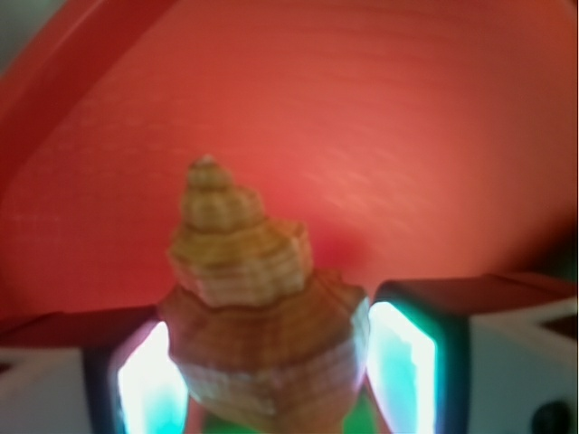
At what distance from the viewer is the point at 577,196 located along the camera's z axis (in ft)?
0.324

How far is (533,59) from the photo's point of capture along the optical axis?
0.309 feet

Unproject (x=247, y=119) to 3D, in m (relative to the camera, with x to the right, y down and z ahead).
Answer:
(-0.009, -0.033, 0.096)

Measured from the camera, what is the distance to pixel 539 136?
0.318 ft

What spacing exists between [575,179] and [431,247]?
0.207 feet

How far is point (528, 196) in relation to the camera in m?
0.099

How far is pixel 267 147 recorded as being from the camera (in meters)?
0.097

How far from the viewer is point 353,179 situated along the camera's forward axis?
9.8 cm

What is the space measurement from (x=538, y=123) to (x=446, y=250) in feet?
0.186

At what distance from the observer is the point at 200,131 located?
3.79 inches

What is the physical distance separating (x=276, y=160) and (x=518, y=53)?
9.4 centimetres

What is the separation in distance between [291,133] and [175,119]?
38 millimetres

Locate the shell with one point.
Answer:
[258, 316]

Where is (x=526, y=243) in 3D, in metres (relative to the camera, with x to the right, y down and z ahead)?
(0.090, 0.008, 0.100)

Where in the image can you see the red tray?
[379,135]

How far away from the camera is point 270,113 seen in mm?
96
